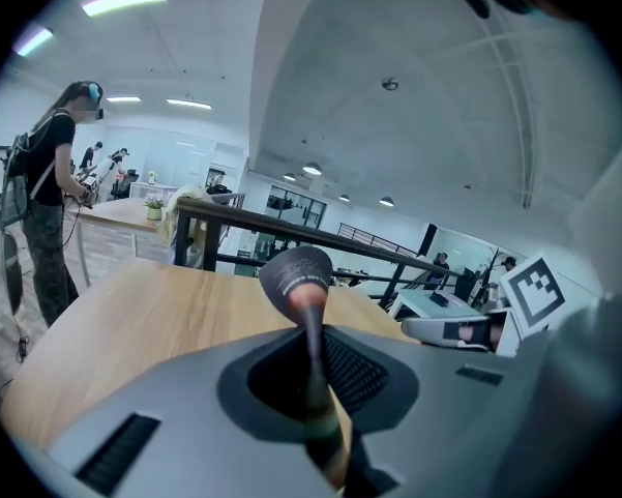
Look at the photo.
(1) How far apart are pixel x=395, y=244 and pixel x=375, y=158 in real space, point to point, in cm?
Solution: Around 328 cm, point to point.
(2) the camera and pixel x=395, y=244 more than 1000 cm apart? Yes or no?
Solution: No.
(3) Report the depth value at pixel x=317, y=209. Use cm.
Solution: Roughly 688 cm from the viewpoint.
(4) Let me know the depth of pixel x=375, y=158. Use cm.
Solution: Around 418 cm.
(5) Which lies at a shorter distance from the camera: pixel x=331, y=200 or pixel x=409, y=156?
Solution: I'd say pixel x=409, y=156.
